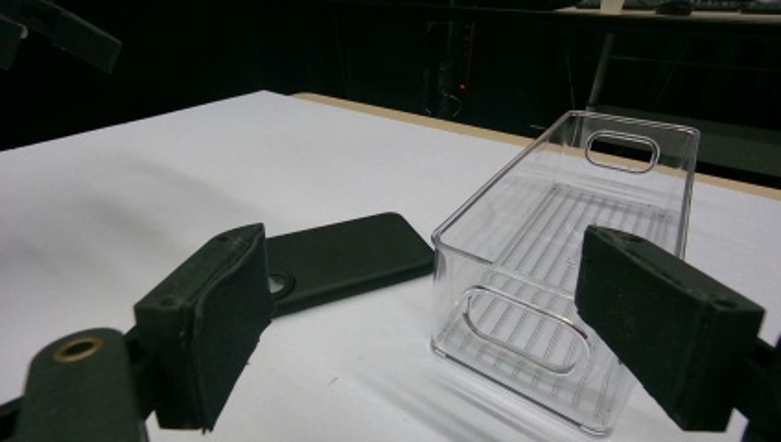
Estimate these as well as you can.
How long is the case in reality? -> 4.1 inches
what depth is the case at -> 10.9 inches
